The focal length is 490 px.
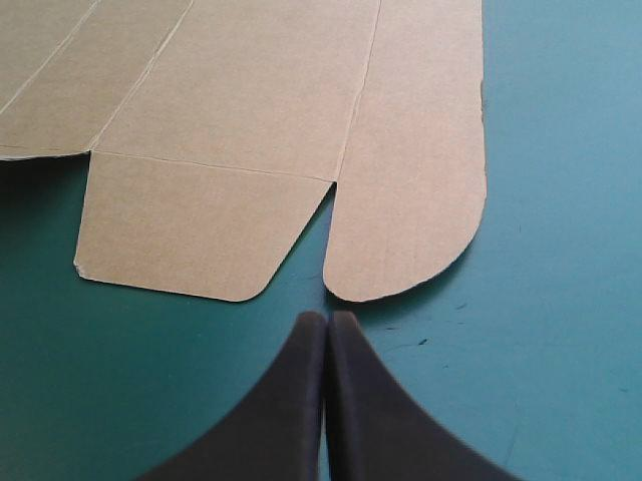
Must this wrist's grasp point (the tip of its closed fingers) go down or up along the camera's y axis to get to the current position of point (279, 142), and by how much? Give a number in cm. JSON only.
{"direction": "up", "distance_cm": 8.5}

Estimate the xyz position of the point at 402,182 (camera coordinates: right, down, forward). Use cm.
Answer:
(5.4, -2.3, 32.6)

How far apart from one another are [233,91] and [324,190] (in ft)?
0.41

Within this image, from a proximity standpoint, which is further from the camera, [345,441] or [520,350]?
[520,350]

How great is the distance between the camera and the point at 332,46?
1.384ft

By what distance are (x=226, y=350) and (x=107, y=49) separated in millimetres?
297

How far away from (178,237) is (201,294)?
43 mm

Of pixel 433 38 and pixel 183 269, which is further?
pixel 433 38

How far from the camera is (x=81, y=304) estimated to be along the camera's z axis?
0.907ft

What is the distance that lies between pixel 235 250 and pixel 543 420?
183 millimetres

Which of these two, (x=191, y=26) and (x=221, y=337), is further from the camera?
(x=191, y=26)

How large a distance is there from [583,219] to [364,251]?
0.449ft

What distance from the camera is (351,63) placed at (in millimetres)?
408

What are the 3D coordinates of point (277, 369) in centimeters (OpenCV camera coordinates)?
(-0.8, 2.8, 9.0)

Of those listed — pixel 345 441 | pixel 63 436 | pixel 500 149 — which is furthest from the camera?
pixel 500 149

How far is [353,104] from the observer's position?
376mm

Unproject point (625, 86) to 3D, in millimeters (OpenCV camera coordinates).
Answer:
(233, -100, 382)

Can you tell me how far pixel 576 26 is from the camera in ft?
1.42

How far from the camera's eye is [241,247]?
297 mm

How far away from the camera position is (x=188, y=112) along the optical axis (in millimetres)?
371

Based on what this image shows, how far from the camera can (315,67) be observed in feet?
1.33

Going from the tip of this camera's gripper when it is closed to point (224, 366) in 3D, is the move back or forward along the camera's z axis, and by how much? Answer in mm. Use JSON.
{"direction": "forward", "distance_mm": 131}

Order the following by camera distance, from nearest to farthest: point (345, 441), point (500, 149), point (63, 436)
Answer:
1. point (345, 441)
2. point (63, 436)
3. point (500, 149)

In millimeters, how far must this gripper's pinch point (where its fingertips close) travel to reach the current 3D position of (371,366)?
32

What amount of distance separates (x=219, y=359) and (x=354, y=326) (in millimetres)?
165

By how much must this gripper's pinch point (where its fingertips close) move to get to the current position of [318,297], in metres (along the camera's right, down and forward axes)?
(-0.002, 0.012, 0.153)

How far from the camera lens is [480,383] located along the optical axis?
24.6 cm
